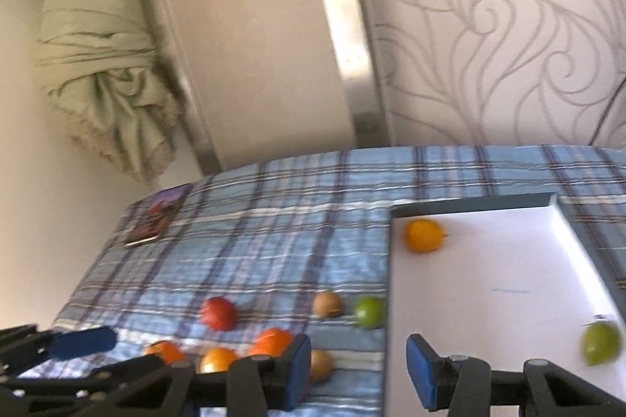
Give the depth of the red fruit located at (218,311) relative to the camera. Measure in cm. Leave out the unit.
30.7

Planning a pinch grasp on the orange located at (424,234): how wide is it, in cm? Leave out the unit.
3.9

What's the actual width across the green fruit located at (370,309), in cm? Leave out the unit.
2.5

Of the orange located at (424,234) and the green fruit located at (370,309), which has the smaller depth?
green fruit

